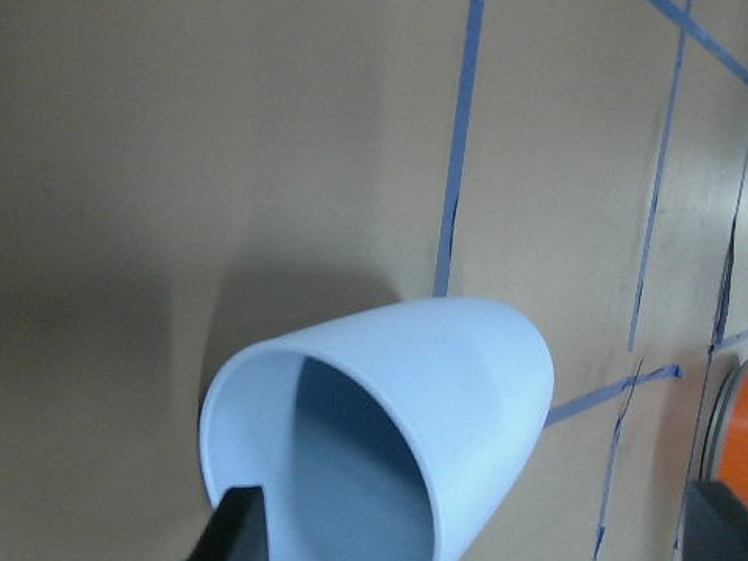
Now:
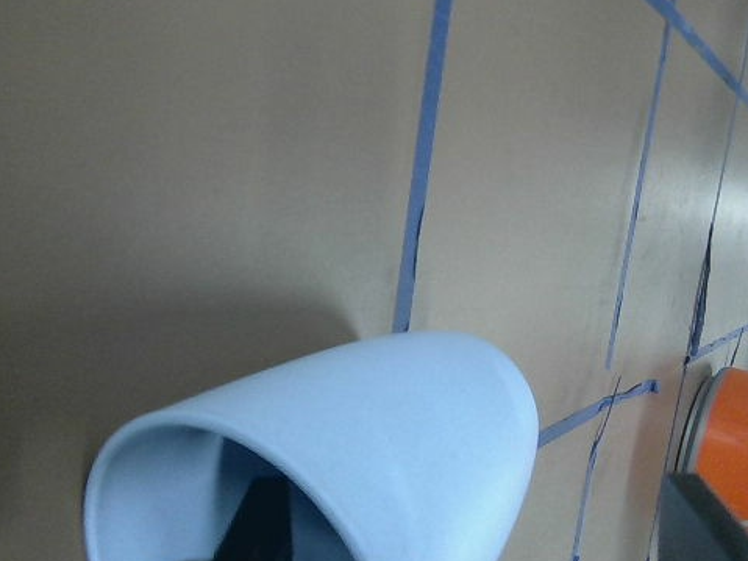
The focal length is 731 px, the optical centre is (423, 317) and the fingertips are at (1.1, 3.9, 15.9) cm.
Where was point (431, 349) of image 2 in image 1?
[465, 311]
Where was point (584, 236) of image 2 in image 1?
[604, 226]
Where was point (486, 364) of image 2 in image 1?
[508, 324]
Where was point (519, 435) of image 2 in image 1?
[535, 383]
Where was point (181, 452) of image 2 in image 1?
[271, 383]
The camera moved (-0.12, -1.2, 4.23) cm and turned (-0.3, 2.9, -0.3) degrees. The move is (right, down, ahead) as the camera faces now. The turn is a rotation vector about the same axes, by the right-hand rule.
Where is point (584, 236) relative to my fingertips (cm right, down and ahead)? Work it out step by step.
In image 1: (604, 226)
Lens distortion: small, but the point shifts too little to triangulate reliably
Depth by eye ≈ 37.7 cm
Right of the camera = (x − centre x) × depth / focal length = (584 − 423) × 37.7 / 731 = 8.3 cm
Down from the camera = (y − centre y) × depth / focal length = (236 − 317) × 37.7 / 731 = -4.2 cm
From the fingertips = (right, down, depth) − fingertips = (8.3, -4.2, 37.7) − (1.1, 3.9, 15.9) = (7.2, -8.1, 21.8) cm
Would closing now pinch that exact spot? no
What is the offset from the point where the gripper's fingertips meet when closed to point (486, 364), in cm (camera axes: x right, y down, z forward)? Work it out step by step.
In image 1: (508, 324)
Lens distortion: small
With the camera's turn undone = (508, 324) rotated by (0.3, -2.9, 0.3) degrees = (471, 320)
Shift in y = 320 − 364 = -44 px
Pixels from centre = 320 − 317 = 3 px
Depth = (focal length × move down − pixels from centre × move ahead) / shift = (731 × (-1.2) − 3 × 4.23) / (-44) = (-877.2 − 12.69) / (-44) = -889.89 / (-44) = 20.2 cm
Right of the camera = (x − centre x) × depth / focal length = (486 − 423) × 20.2 / 731 = 1.7 cm
Down from the camera = (y − centre y) × depth / focal length = (364 − 317) × 20.2 / 731 = 1.3 cm
From the fingertips = (right, down, depth) − fingertips = (1.7, 1.3, 20.2) − (1.1, 3.9, 15.9) = (0.6, -2.6, 4.3) cm
Would closing now pinch that exact spot? no
